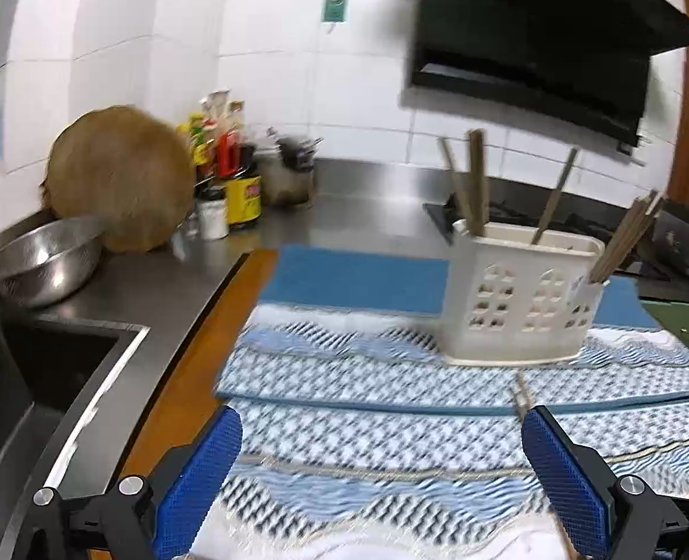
Operator: Estimate the distance that separates the spot at pixel <290, 137> and the spot at pixel <621, 273>. [centimeters] A rough figure will do.
Robot: Roughly 98 centimeters in a straight line.
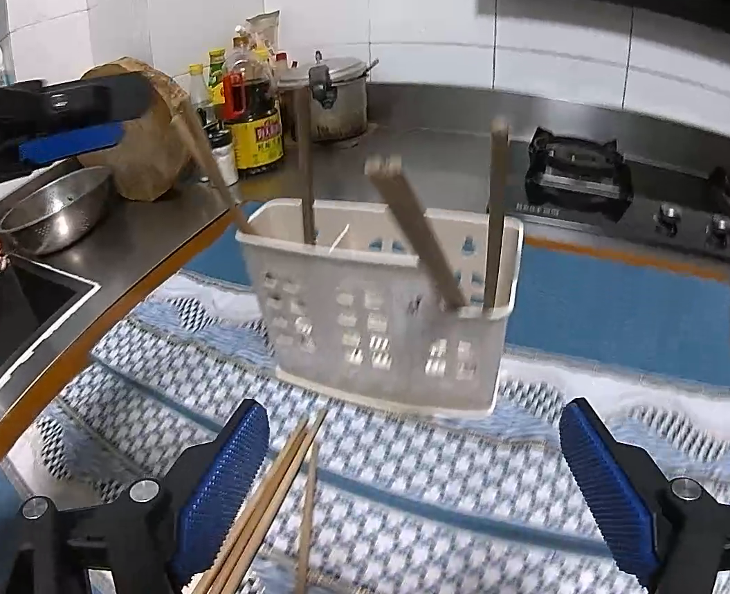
Operator: Estimate the distance that separates the spot at pixel <125, 281> and the spot at pixel <127, 79>. [centimeters] A rough figure will do.
Robot: Roughly 51 centimeters in a straight line.
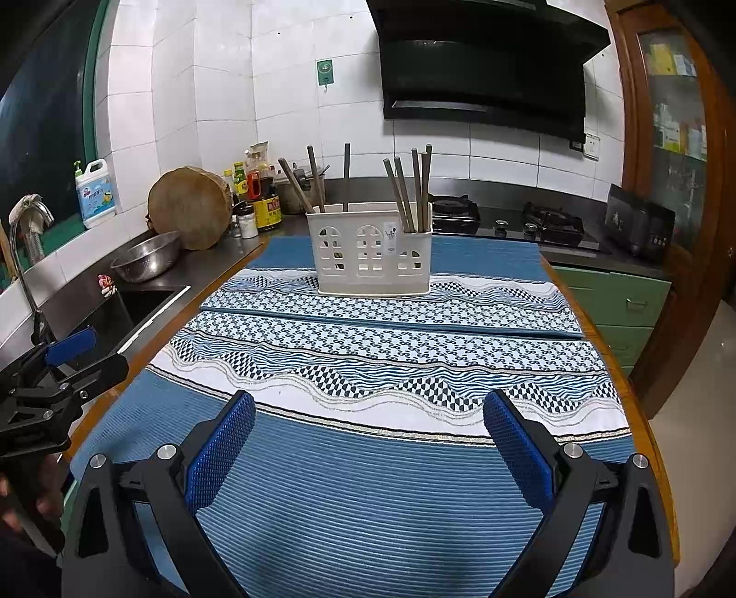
Operator: Estimate the distance that separates the spot at pixel <284, 355> and the spot at pixel <325, 162>. [centimeters] A rough figure will do.
Robot: Roughly 109 centimeters in a straight line.
